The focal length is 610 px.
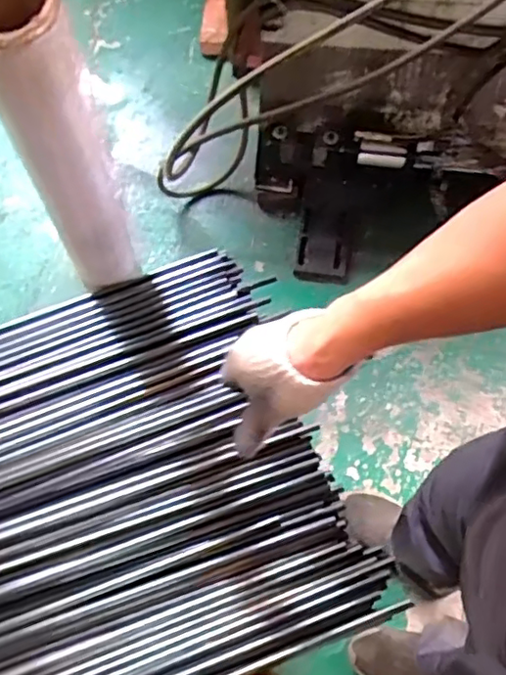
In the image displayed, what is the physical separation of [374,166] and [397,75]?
20.5 centimetres

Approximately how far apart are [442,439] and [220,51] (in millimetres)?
1256

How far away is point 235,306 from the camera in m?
0.821

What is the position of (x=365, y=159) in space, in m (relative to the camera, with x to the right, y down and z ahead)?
(0.264, -0.417, 1.469)

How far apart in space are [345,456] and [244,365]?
0.939 meters

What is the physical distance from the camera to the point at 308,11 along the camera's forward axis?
53.14 inches

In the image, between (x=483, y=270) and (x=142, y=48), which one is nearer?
(x=483, y=270)

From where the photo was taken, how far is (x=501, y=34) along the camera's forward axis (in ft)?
4.436

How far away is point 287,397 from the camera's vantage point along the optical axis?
518mm

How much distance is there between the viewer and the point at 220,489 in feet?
2.504

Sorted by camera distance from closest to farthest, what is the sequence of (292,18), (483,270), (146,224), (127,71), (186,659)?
(483,270) < (186,659) < (292,18) < (146,224) < (127,71)

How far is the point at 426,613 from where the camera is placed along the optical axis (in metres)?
1.273

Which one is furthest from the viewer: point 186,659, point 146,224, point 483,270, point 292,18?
point 146,224

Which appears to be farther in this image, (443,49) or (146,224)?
(146,224)

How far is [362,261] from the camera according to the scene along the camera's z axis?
1607mm

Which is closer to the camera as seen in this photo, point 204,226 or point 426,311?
point 426,311

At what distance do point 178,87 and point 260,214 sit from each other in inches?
19.23

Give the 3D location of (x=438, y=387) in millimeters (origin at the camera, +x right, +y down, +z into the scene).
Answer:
(434, 119, 1451)

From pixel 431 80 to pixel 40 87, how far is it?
3.742 ft

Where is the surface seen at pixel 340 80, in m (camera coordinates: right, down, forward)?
(0.204, -0.603, 1.472)

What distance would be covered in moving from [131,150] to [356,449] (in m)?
1.028

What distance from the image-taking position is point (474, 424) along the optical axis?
1433mm

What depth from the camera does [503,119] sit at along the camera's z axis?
1488mm
